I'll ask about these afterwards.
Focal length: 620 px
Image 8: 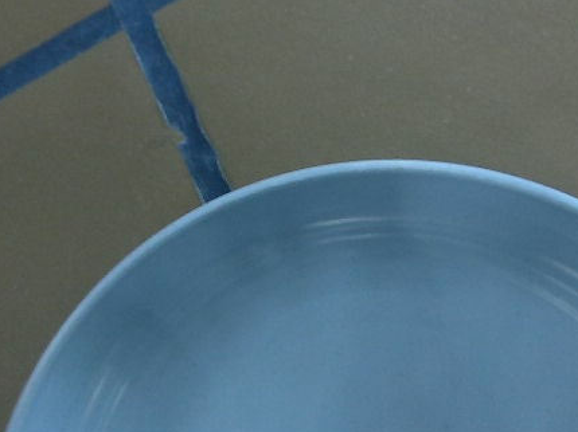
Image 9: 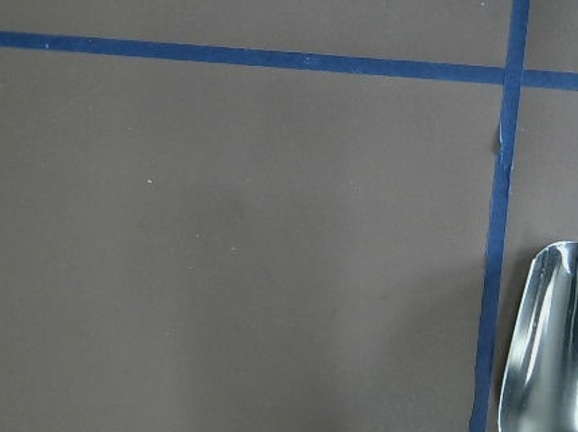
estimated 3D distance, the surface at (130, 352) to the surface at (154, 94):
160 mm.
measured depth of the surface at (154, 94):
393 mm.
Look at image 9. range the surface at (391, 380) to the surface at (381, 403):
15 mm.
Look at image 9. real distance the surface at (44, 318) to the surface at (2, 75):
155 mm.
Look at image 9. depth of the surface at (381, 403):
369 mm.
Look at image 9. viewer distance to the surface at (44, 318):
402 mm.
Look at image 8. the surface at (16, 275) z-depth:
196 mm.
